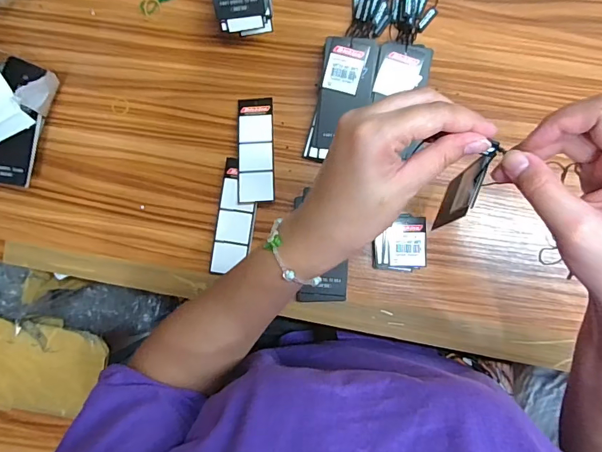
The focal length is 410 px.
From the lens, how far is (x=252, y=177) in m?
0.419

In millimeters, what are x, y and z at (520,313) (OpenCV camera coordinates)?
(222, 88, 417)

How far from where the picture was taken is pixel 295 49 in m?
0.452

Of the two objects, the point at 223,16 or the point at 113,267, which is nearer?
the point at 223,16

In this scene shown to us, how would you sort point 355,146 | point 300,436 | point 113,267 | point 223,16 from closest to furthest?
1. point 355,146
2. point 300,436
3. point 223,16
4. point 113,267

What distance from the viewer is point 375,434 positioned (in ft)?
0.847

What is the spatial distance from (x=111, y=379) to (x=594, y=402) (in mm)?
352

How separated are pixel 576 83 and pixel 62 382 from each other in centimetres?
63.2

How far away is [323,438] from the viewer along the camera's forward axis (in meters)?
0.248

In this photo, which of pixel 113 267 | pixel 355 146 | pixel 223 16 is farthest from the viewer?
pixel 113 267

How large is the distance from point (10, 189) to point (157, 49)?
0.738 ft

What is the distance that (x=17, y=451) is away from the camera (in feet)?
1.464

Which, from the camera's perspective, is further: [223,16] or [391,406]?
[223,16]

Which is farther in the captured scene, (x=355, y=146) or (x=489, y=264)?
(x=489, y=264)

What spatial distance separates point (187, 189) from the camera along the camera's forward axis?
452mm

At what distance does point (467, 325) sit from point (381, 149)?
0.913ft

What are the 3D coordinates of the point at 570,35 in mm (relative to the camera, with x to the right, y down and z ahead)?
(279, -197, 427)

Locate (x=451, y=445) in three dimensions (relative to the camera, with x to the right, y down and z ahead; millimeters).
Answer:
(89, 130, 243)

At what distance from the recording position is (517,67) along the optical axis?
0.427m

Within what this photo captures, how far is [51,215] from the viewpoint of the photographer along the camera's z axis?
0.456 metres

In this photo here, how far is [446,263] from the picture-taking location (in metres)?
0.425

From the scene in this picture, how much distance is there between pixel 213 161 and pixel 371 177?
27.0 cm

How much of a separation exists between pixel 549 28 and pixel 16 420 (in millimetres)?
707
